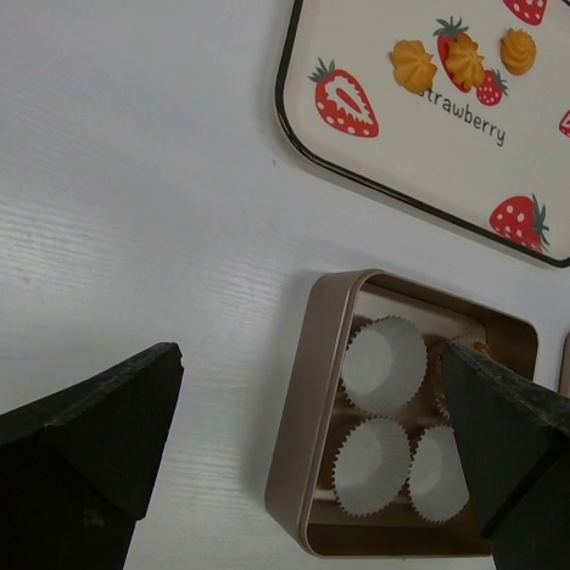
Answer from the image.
1. Is the small round orange-yellow cookie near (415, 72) located right of the jaws in this frame?
Yes.
2. Which way in the frame, right or left, does the strawberry-printed tray near (462, 109) need to be nudged to align with the gripper?
Left.
3. Can you tell me whether moving the gripper 39 centimeters forward would bring its fingertips beyond the small round orange-yellow cookie?
Yes.
4. Is a 62 centimeters forward movement of the gripper going to overshoot the strawberry-printed tray near (462, 109) with the fingertips?
Yes.
